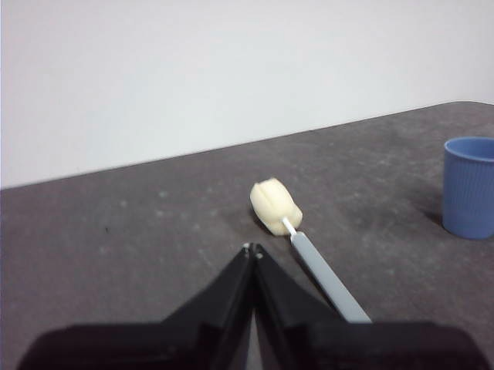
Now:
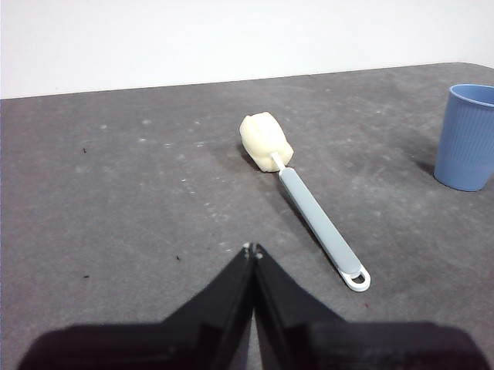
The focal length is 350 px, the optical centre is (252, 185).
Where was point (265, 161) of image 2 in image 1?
[276, 226]
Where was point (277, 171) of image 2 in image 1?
[289, 235]
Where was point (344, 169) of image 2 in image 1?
[354, 227]
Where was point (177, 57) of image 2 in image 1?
[187, 128]
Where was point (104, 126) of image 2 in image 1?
[124, 202]
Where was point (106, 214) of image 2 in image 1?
[129, 294]
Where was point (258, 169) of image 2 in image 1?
[270, 233]
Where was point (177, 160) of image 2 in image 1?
[193, 231]
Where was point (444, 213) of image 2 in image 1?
[456, 266]
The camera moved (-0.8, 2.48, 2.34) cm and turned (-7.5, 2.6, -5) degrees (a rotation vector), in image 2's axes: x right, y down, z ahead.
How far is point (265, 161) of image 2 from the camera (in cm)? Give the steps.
Same point in image 1: (276, 226)
Lens distortion: small
With the camera's turn undone = (276, 226) rotated by (7.5, -2.6, 5) degrees = (258, 181)
Disparity in y = 181 − 161 = 20 px
Pixels from centre = 181 − 185 = -4 px
Depth = (focal length × move down − pixels from centre × move ahead) ÷ disparity = (350 × 2.48 − (-4) × 2.34) ÷ 20 = (868 − (-9.36)) ÷ 20 = 877.36 ÷ 20 = 43.9 cm
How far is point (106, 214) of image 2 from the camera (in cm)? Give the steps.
Same point in image 1: (129, 294)
Lens distortion: small
With the camera's turn undone = (129, 294) rotated by (7.5, -2.6, 5) degrees = (108, 235)
Disparity in y = 235 − 214 = 21 px
Pixels from centre = 235 − 185 = 50 px
Depth = (focal length × move down − pixels from centre × move ahead) ÷ disparity = (350 × 2.48 − 50 × 2.34) ÷ 21 = (868 − 117) ÷ 21 = 751 ÷ 21 = 35.8 cm
